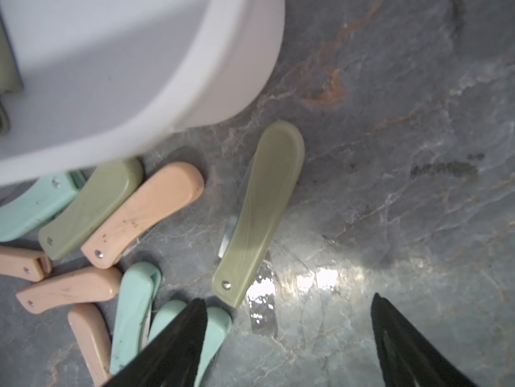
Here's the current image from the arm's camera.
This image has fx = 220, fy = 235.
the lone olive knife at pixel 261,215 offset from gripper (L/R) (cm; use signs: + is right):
-1.4
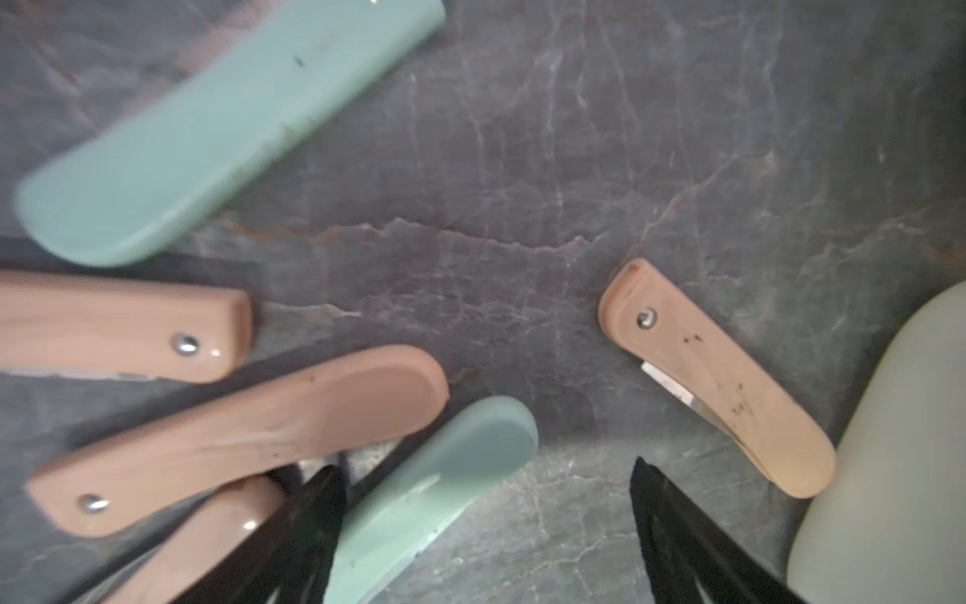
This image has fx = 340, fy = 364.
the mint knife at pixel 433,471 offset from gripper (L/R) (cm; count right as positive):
-1.4
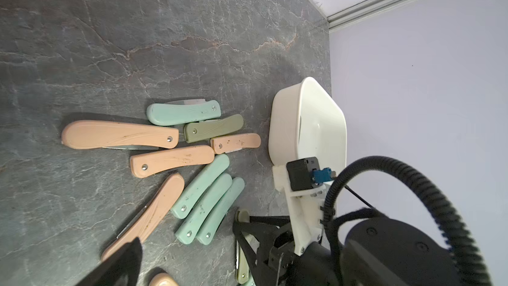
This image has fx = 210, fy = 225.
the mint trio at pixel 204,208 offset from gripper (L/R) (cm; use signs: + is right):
-3.7
